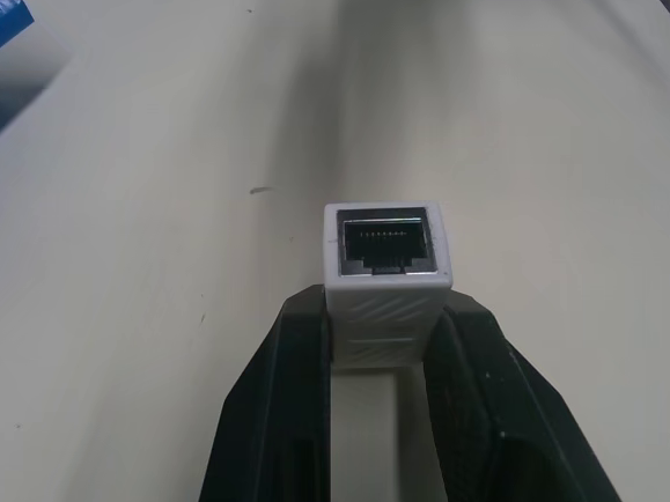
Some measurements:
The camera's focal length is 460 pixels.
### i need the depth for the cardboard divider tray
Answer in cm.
No cardboard divider tray in view.

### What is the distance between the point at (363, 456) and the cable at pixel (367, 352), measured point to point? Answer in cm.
Not visible.

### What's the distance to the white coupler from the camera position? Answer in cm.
7.9

